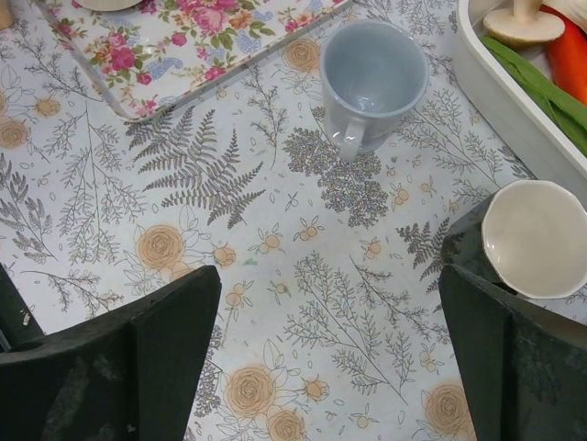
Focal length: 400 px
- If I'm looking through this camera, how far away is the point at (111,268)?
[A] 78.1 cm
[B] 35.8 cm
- [B] 35.8 cm
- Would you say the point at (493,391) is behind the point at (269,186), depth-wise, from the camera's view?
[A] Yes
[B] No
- [B] No
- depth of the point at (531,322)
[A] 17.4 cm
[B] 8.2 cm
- [B] 8.2 cm
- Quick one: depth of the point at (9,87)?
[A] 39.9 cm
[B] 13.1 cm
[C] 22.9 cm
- [A] 39.9 cm
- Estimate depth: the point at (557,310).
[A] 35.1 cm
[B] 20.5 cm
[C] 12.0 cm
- [A] 35.1 cm
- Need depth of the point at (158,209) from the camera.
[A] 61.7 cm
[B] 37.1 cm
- [B] 37.1 cm
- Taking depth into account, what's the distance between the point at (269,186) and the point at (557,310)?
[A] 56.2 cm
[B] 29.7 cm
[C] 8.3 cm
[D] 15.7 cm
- [B] 29.7 cm
